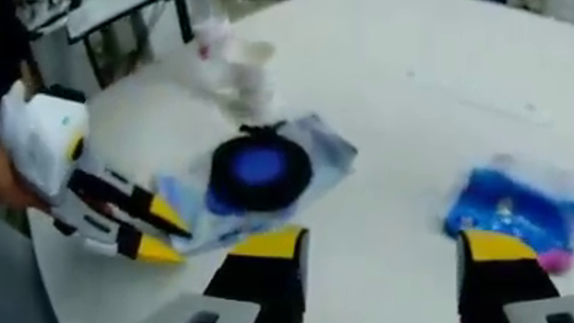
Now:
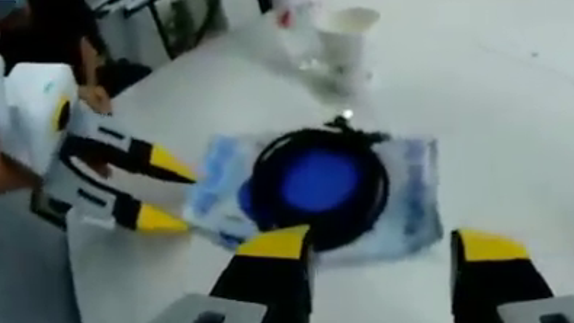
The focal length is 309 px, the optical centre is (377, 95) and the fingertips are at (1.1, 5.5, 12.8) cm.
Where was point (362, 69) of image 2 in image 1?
[264, 91]
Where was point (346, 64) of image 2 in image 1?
[250, 88]
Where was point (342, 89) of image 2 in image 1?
[248, 109]
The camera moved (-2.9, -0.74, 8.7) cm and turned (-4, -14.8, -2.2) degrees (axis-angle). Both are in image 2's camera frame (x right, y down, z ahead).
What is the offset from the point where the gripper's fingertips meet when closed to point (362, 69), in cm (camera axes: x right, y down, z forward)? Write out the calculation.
In image 1: (264, 91)
Lens distortion: too large to triangulate
Estimated depth ≈ 32.4 cm
Right of the camera = (x − centre x) × depth ÷ focal length = (362 − 377) × 32.4 ÷ 309 = -1.6 cm
Down from the camera = (y − centre y) × depth ÷ focal length = (69 − 95) × 32.4 ÷ 309 = -2.7 cm
From the fingertips = (right, down, depth) − fingertips = (-1.6, -2.7, 32.4) − (1.1, 5.5, 12.8) = (-2.7, -8.2, 19.6) cm
Would closing now pinch that exact spot? no
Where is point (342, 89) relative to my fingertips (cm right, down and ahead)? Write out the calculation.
In image 1: (248, 109)
Lens distortion: small
Without the rotation = (248, 109) rotated by (4, 14.8, 2.2) degrees = (334, 84)
Disparity in x = 334 − 342 = -8 px, too small to triangulate
Estimated depth ≈ 34.3 cm
Right of the camera = (x − centre x) × depth ÷ focal length = (342 − 377) × 34.3 ÷ 309 = -3.9 cm
Down from the camera = (y − centre y) × depth ÷ focal length = (89 − 95) × 34.3 ÷ 309 = -0.7 cm
From the fingertips = (right, down, depth) − fingertips = (-3.9, -0.7, 34.3) − (1.1, 5.5, 12.8) = (-5.0, -6.2, 21.5) cm
Would closing now pinch that exact spot? no
